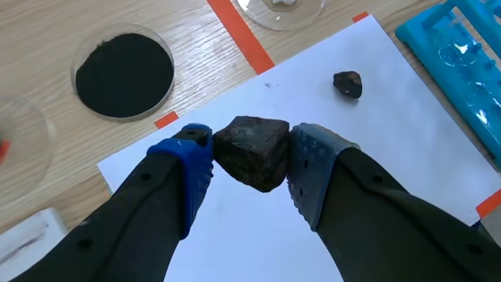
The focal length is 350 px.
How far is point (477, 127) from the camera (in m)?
0.32
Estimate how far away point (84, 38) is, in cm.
31.7
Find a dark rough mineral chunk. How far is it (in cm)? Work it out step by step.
Position in the image: (252, 146)
Opposite edges: (213, 150), (288, 156)
Apparent size = sqrt((288 - 213)^2 + (156 - 150)^2) = 75 px
True size: about 3.0 cm
Distance from the camera = focal length * true size / apparent size = 350 * 3.0 / 75 = 14.0 cm
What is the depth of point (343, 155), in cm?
11.2
